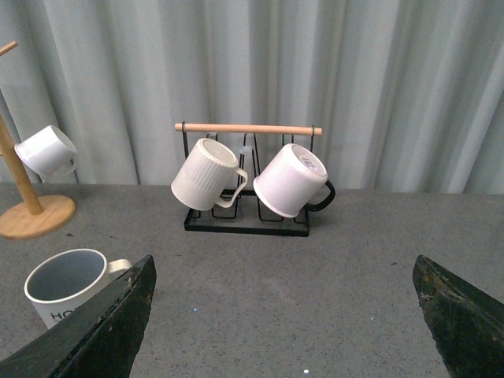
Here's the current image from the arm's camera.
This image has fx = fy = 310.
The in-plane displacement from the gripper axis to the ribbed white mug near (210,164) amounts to 73mm left and 135mm down.
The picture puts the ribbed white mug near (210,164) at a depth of 482mm.
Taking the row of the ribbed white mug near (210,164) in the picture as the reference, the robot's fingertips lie below it.
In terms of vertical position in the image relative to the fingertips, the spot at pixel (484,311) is further down.
